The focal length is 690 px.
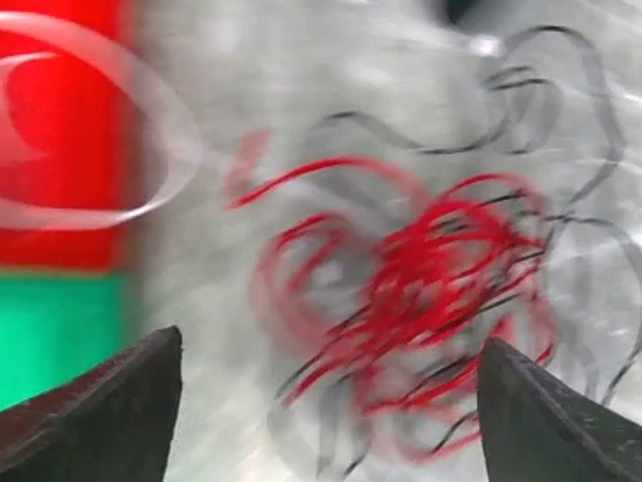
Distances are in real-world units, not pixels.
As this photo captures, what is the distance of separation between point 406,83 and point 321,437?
0.14 meters

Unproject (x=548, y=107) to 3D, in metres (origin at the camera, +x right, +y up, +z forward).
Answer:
(0.087, 0.051, 0.260)

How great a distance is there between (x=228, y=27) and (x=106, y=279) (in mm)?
110

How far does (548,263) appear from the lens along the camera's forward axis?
25.5 centimetres

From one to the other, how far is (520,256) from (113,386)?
0.588 ft

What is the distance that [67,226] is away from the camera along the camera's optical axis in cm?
22.5

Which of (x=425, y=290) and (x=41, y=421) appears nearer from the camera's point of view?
(x=41, y=421)

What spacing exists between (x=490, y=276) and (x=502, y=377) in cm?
12.8

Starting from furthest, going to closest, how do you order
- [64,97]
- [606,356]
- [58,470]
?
[606,356] → [64,97] → [58,470]

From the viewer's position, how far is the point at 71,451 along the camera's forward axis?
9.5 centimetres

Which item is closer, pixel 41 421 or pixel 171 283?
pixel 41 421

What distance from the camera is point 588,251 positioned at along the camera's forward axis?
0.833 ft

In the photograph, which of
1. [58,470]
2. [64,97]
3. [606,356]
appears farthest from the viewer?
[606,356]

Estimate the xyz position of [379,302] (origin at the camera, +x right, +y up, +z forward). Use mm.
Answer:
(22, -23, 250)

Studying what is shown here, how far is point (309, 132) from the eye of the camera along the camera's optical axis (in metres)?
0.27

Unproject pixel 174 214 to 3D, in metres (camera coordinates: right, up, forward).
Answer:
(-0.056, 0.010, 0.267)

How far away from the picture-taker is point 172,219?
10.50 inches

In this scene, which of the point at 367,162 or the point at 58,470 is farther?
the point at 367,162

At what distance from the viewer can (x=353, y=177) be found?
26.3cm

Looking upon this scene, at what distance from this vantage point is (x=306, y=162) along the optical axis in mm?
265

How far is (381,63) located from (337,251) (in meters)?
0.07

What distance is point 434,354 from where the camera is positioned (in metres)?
0.25

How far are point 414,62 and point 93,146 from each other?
12.2cm
